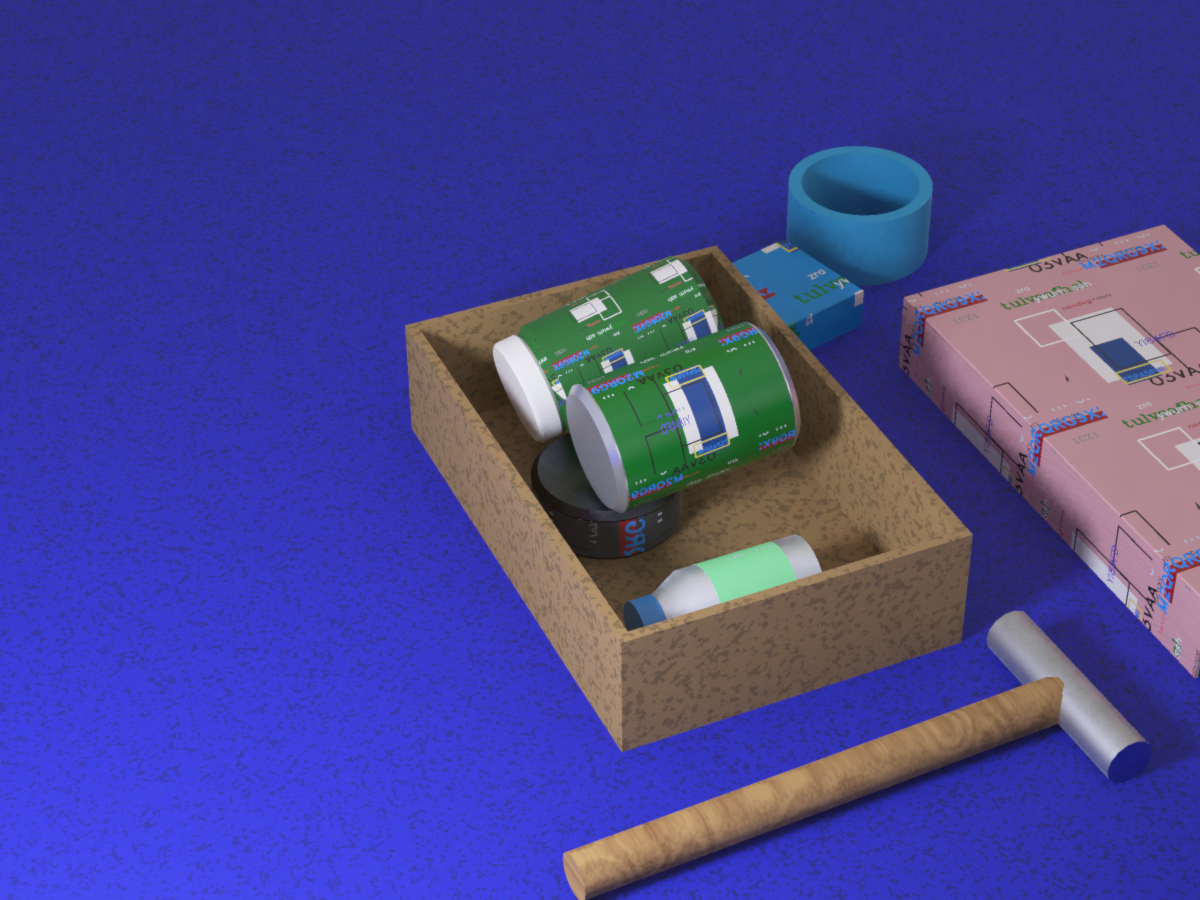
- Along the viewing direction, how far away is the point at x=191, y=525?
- The distance between the lens and the point at x=191, y=525 is 4.8 ft.
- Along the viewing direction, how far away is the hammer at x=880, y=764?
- The distance between the lens and the hammer at x=880, y=764 is 4.2 ft.
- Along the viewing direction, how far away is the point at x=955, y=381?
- The distance between the lens and the point at x=955, y=381 is 5.0 ft.
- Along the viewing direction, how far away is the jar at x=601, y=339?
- The distance between the lens and the jar at x=601, y=339 is 4.8 ft.
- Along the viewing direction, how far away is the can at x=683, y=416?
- The distance between the lens and the can at x=683, y=416 is 4.5 ft.
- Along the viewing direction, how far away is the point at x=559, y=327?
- The distance between the lens and the point at x=559, y=327 is 4.8 ft.
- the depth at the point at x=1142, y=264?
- Seen from the camera, the point at x=1142, y=264 lies at a depth of 5.2 ft.
